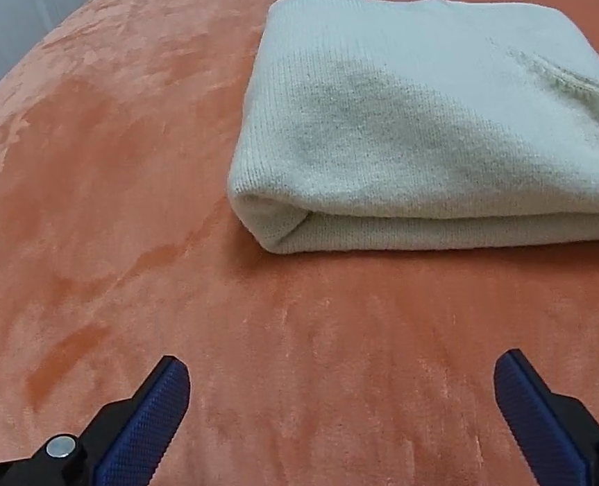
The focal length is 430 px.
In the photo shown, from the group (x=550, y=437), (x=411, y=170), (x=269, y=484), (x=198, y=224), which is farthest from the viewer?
(x=198, y=224)

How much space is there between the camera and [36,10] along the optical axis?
1.107 meters

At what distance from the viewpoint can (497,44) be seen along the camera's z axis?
23.2 cm

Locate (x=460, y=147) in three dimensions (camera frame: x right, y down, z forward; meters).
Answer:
(0.072, -0.043, 0.180)

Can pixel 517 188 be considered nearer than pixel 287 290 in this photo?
Yes

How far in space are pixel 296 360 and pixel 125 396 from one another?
3.15 inches

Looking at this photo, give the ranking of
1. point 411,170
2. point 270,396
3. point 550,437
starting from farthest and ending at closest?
point 411,170 > point 270,396 > point 550,437

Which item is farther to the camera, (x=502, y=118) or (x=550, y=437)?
(x=502, y=118)

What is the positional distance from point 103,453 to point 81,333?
0.142 meters

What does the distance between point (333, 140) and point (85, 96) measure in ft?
0.964

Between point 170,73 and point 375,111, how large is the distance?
0.251m

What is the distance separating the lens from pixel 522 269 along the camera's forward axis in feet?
0.637

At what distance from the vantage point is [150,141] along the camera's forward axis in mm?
296

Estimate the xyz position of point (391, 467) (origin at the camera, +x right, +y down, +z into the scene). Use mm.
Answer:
(33, 87, 145)

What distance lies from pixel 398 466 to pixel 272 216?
12.4 cm

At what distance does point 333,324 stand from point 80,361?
0.126m

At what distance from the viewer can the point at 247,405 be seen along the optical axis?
16.8cm

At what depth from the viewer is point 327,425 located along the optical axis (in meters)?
0.159

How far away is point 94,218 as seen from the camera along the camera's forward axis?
0.822 feet

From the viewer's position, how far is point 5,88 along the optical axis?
42.4cm

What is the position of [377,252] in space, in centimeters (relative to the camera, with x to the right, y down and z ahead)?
(3.9, 0.5, 21.2)

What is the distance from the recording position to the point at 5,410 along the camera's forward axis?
169 millimetres

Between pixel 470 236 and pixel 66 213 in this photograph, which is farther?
pixel 66 213
